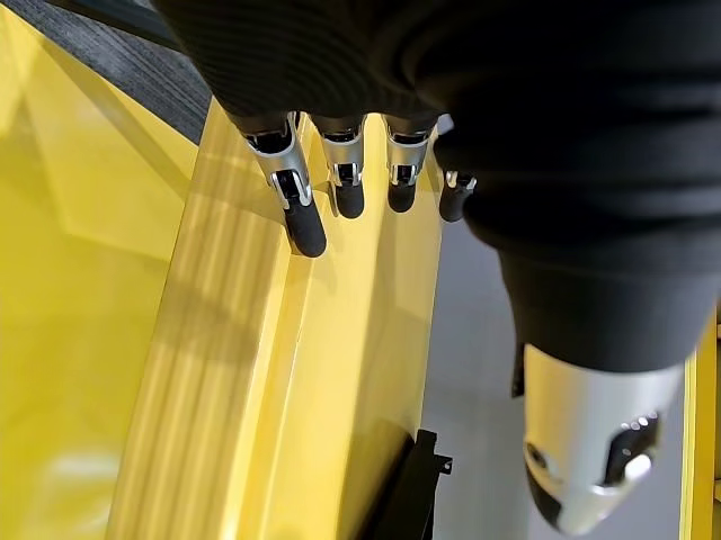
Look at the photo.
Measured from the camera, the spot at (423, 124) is 13.4 cm away.
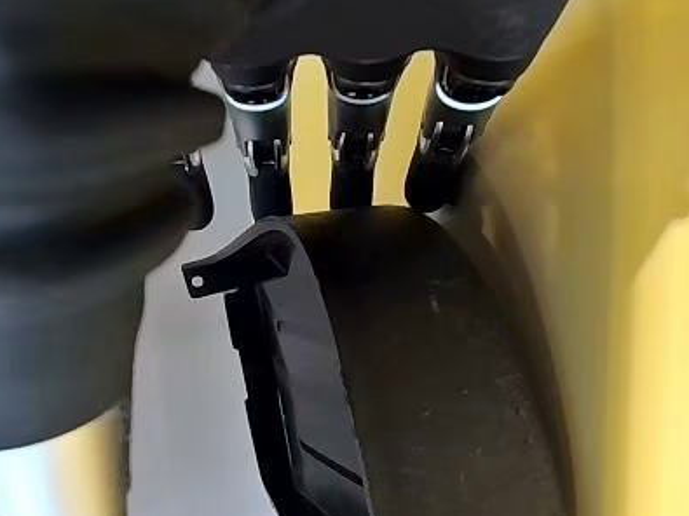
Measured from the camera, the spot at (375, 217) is 13.6 cm away.
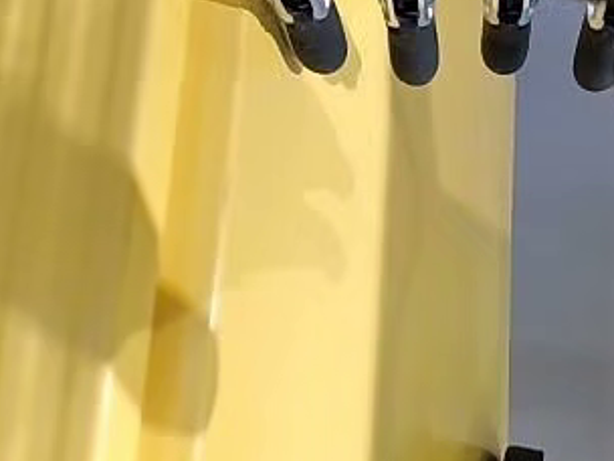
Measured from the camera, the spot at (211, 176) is 12.6 cm away.
